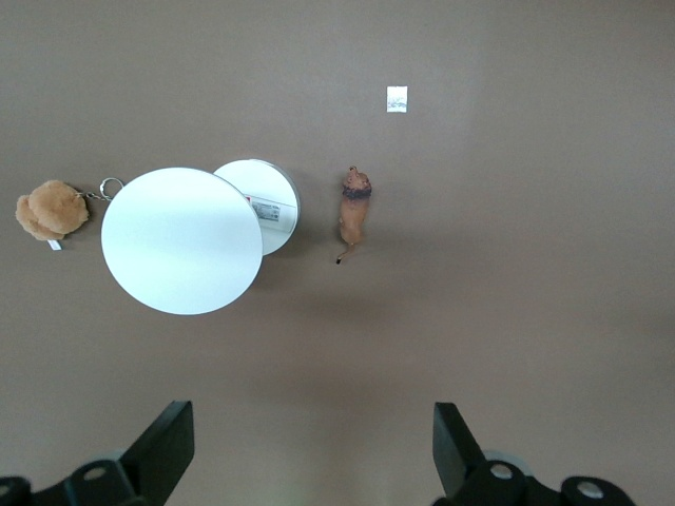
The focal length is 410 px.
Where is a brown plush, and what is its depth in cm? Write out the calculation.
Location: (53, 211)
Endpoints: (24, 228), (78, 193)
Span in the image = √((78 - 24)² + (228 - 193)²) = 64 px
Physical span ≈ 7.5 cm
Distance from the camera = focal length × physical span / span in the image = 410 × 7.5 / 64 = 48.0 cm
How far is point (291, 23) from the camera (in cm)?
46.7
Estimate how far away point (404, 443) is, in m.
0.61
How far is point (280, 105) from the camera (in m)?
0.49
